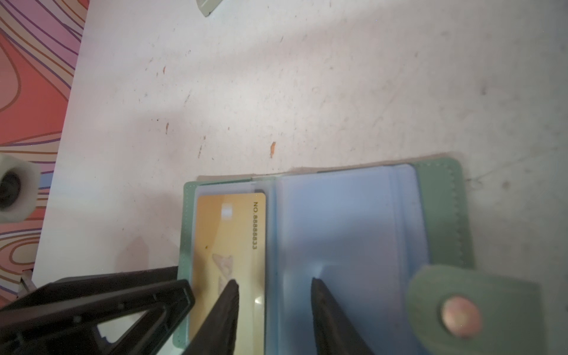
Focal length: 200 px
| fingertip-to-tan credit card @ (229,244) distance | 3.7 cm. |
